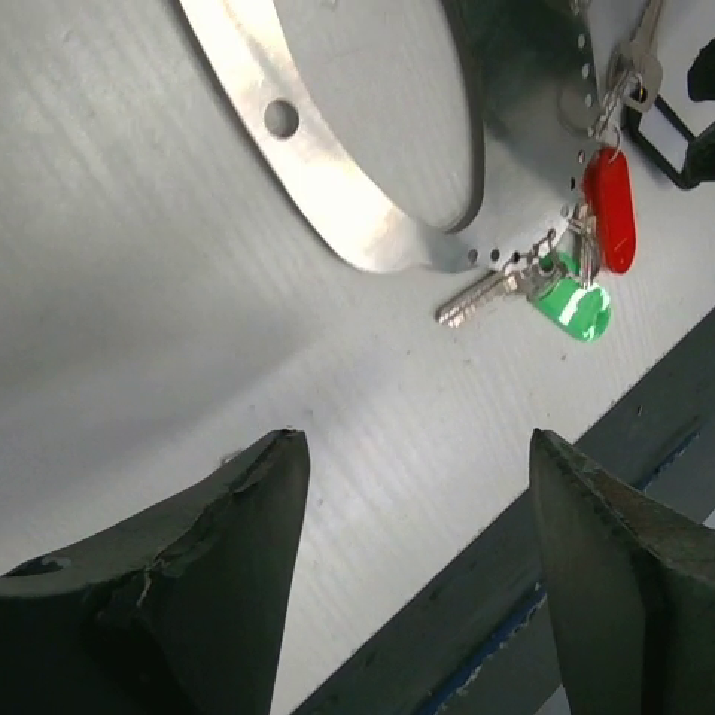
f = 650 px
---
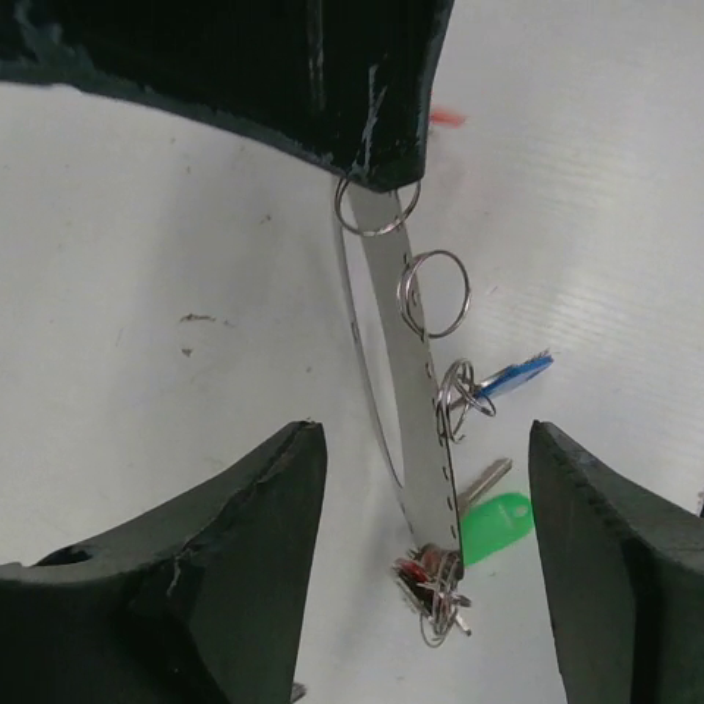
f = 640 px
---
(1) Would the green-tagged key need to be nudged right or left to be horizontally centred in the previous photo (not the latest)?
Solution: left
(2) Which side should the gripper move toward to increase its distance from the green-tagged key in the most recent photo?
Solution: left
